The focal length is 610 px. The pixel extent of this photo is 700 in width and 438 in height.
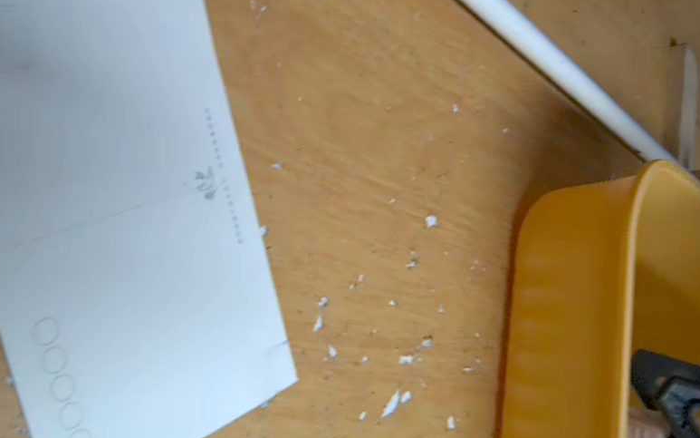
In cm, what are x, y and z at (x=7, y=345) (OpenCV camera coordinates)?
(-9.3, 3.2, 15.4)

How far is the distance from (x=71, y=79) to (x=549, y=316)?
245mm

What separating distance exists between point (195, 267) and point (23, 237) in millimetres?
57

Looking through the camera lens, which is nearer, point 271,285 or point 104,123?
point 104,123

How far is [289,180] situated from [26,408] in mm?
117

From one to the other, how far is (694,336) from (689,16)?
0.945 ft

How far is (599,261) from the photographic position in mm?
303

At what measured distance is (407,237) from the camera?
28.1 cm

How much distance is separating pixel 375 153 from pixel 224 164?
8.0 centimetres

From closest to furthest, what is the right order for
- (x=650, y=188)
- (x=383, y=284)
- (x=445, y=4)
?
1. (x=383, y=284)
2. (x=445, y=4)
3. (x=650, y=188)

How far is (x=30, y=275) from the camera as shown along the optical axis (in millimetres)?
159

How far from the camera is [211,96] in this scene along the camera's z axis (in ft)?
0.675

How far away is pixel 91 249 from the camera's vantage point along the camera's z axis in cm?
17.3

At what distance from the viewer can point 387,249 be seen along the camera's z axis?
0.271 m

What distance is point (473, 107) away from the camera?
0.324 meters

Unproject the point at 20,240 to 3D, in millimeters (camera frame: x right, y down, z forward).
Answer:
(-92, 6, 157)

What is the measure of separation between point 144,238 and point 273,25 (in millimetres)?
92

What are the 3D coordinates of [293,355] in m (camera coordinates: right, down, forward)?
(-0.023, 0.049, 0.230)

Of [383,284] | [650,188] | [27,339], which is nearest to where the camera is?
[27,339]

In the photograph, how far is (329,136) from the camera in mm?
247

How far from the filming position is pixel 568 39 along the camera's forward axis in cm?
40.2
